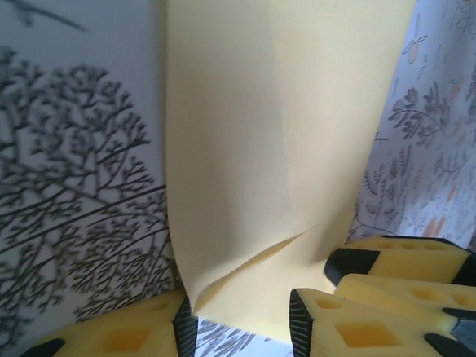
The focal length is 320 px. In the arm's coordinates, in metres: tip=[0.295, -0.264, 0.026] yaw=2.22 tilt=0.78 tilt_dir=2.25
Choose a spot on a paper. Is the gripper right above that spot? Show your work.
Paper: at (279, 81)
Going straight down, the gripper lands at: (219, 284)
Error right in the picture ≈ 0.024 m
Error up in the picture ≈ 0.060 m
Picture right, in the arm's axes = (cos(yaw), sin(yaw)) = (cos(2.22), sin(2.22)) = (-0.605, 0.797)
Picture up, in the arm's axes = (-sin(yaw), cos(yaw)) = (-0.797, -0.605)
Move = error right · picture right + error up · picture up = 0.024 · (-0.605, 0.797) + 0.060 · (-0.797, -0.605) = (-0.062, -0.017) m
New position = tip + move = (0.295, -0.264) + (-0.062, -0.017) = (0.233, -0.281) m
Distance to move = √((-0.062)² + (-0.017)²) = 0.064 m
Lined up (within 0.02 m)? 0.064 ≥ 0.02, so no
